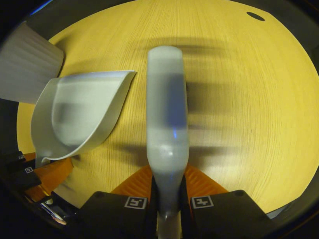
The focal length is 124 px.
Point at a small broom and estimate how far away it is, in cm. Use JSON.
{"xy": [166, 101], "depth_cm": 10.3}
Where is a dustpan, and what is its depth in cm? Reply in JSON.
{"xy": [83, 109], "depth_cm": 17.8}
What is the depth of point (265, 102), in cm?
13.9
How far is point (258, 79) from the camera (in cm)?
14.4
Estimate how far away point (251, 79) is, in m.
0.15
